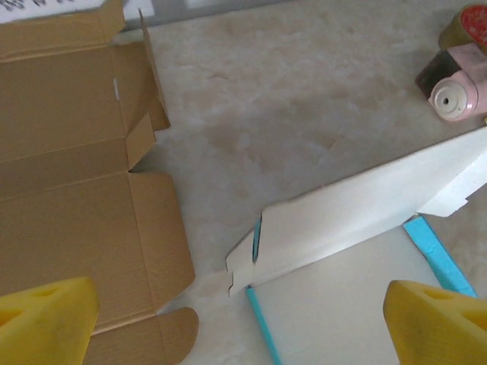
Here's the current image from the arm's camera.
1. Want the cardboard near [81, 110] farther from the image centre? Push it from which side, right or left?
right
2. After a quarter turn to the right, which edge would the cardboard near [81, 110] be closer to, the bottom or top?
top
